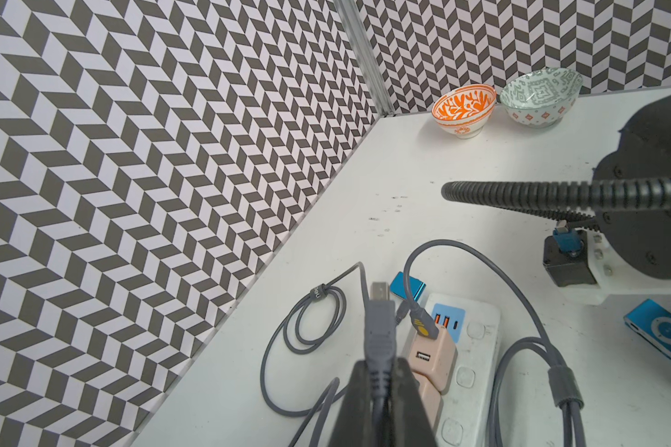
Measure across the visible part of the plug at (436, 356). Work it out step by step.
Physical size ~ 4.4 cm
Edges: (409, 349), (454, 362)
Size in pixels = sqrt((454 - 409)**2 + (362 - 349)**2) = 47 px
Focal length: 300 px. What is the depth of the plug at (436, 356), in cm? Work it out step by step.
Distance from the camera = focal length * physical size / size in pixels = 300 * 4.4 / 47 = 28.1 cm
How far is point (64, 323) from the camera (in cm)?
35.5
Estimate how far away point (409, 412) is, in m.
0.070
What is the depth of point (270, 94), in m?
0.544
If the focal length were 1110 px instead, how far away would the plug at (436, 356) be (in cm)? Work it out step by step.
Distance from the camera = focal length * physical size / size in pixels = 1110 * 4.4 / 47 = 103.9 cm
